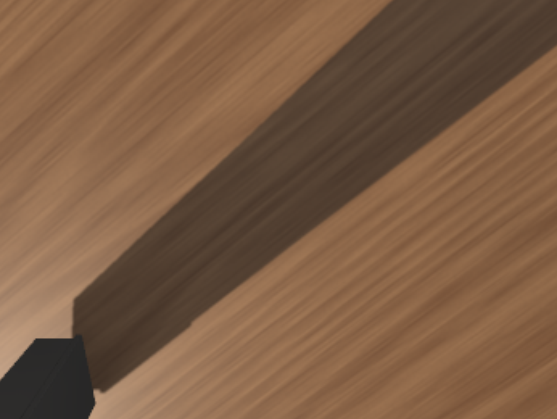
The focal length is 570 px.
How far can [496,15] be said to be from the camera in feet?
0.285

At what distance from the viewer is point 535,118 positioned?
9.0cm

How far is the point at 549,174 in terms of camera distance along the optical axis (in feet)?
0.302

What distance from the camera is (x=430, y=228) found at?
0.096 m

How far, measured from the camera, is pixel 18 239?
102 millimetres

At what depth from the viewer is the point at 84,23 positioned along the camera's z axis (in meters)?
0.093

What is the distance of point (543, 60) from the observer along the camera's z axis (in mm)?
88

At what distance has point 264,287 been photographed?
0.330 ft

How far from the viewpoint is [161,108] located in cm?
9.5
